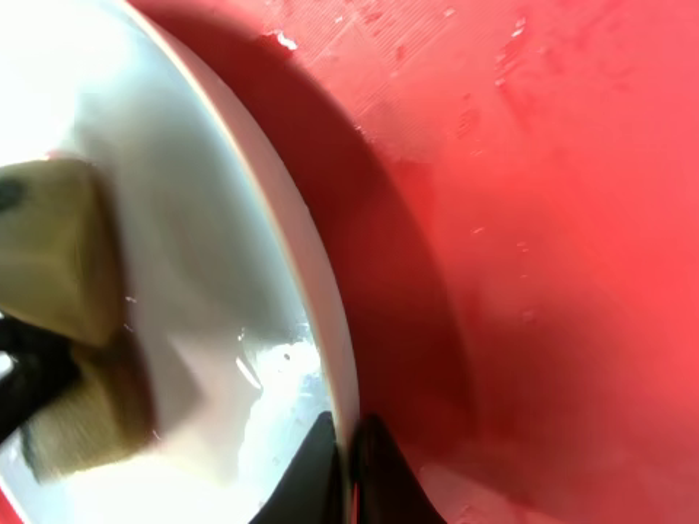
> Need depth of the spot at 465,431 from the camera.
~90 millimeters.
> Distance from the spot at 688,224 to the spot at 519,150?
~25 millimeters.
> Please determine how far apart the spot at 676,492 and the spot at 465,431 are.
~34 millimeters.
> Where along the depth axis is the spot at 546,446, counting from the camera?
~83 millimeters.
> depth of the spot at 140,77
~101 millimeters.
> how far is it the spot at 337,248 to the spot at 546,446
~53 millimeters.
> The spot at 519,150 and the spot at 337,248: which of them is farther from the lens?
The spot at 337,248.
